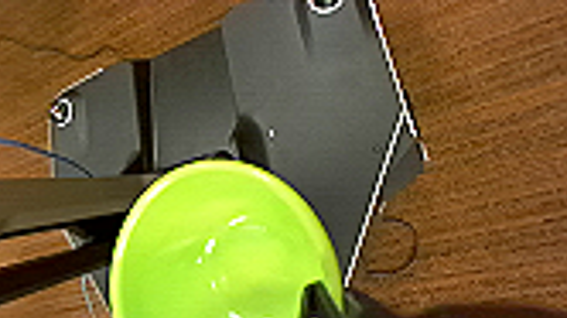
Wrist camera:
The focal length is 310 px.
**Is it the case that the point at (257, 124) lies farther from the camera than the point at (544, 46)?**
no

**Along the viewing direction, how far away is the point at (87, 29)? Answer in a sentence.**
The point at (87, 29) has a depth from the camera of 36.4 inches.

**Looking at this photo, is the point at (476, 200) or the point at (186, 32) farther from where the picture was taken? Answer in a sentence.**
Between the point at (476, 200) and the point at (186, 32), the more distant from the lens is the point at (186, 32).

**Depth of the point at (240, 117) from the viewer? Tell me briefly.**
The point at (240, 117) is at a depth of 18.3 inches.

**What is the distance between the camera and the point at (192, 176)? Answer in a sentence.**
The camera is separated from the point at (192, 176) by 6.0 inches.

